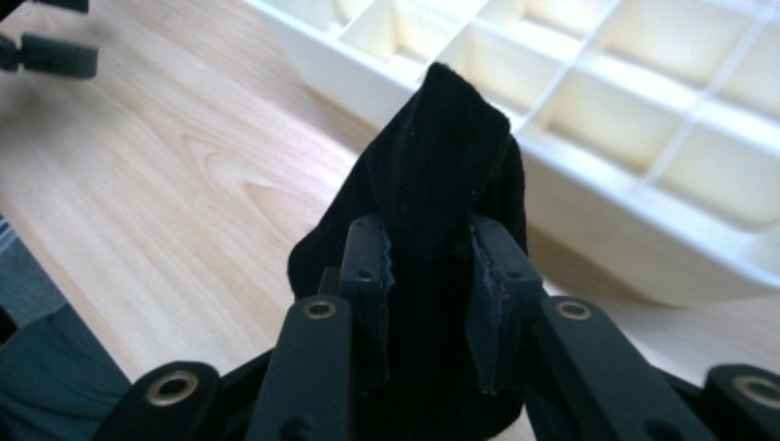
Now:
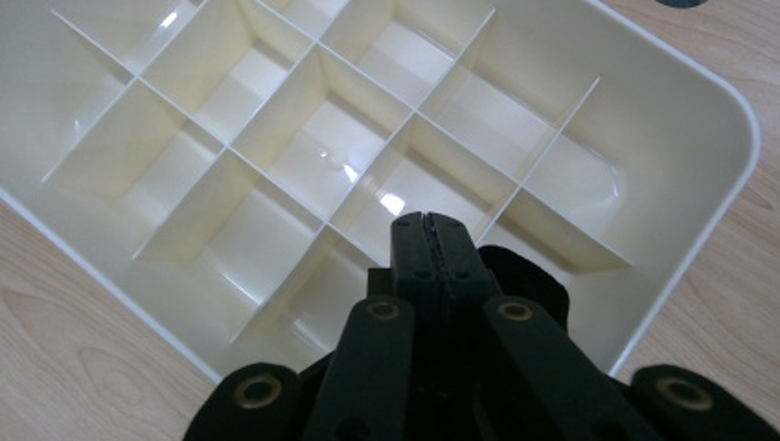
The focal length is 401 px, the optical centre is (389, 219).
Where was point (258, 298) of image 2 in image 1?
hidden
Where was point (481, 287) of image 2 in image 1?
on the gripper
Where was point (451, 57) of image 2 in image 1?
out of view
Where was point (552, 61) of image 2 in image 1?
out of view
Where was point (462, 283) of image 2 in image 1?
on the gripper
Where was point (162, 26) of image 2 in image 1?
out of view
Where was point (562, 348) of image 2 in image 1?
on the gripper
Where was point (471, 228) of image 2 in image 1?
[685, 106]
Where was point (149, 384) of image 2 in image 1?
hidden
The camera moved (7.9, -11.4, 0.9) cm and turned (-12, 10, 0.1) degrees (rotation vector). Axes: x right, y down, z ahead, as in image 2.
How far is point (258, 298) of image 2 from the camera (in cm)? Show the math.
In image 1: hidden, so can't triangulate
Depth ≈ 21.4 cm
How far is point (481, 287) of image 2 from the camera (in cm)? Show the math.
In image 1: it moves with the camera, so can't triangulate
Depth ≈ 8.0 cm
